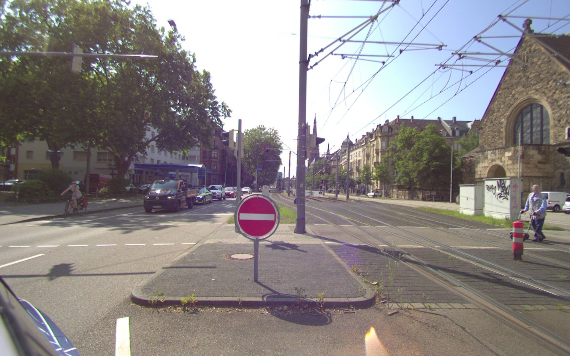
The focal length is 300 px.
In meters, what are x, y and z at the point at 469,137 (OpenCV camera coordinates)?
(42.37, -8.66, 66.27)

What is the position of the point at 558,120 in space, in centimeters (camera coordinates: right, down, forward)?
(2963, -586, 3160)

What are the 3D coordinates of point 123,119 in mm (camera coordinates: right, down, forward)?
(-14727, -5277, 27775)

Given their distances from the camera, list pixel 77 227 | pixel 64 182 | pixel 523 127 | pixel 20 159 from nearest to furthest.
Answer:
pixel 77 227 → pixel 64 182 → pixel 523 127 → pixel 20 159

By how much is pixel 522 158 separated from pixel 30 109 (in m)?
47.9

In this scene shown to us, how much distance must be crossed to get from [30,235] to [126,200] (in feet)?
65.2

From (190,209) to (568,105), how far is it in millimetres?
38440

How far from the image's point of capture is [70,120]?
78.8 feet

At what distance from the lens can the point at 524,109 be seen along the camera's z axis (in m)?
36.8

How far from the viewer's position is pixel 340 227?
11.1 m

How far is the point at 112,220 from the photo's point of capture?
13189 millimetres

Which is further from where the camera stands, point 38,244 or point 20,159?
point 20,159

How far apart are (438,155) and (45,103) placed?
48.0m

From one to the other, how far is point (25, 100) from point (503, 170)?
51.1 m

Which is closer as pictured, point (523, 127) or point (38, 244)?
point (38, 244)

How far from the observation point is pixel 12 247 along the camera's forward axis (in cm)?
721

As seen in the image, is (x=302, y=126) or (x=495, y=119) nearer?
(x=302, y=126)

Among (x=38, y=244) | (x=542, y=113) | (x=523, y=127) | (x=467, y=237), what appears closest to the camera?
(x=38, y=244)

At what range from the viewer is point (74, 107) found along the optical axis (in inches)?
1158

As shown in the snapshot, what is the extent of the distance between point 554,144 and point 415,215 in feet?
85.1

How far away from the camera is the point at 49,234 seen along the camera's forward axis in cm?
919

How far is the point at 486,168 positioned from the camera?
37.0m

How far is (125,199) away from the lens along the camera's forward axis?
30.0 meters
